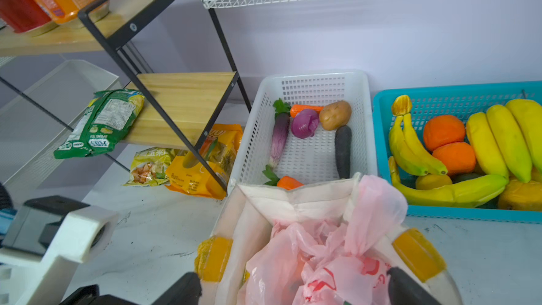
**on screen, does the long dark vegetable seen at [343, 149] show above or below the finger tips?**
Above.

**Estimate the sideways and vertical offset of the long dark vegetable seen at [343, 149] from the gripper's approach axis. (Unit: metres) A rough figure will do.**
Right 0.12 metres, down 0.09 metres.

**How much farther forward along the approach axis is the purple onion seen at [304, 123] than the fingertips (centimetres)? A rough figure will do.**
Around 41 centimetres.

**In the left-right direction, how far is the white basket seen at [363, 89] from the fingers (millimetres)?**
Right 168 millimetres.

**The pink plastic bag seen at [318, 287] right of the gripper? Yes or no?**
Yes.

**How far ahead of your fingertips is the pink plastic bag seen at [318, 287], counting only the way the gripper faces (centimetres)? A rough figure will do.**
Around 6 centimetres.

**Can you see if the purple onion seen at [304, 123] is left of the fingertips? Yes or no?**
No.

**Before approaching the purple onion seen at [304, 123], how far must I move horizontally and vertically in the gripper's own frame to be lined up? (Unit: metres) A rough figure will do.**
Right 0.04 metres, down 0.05 metres.

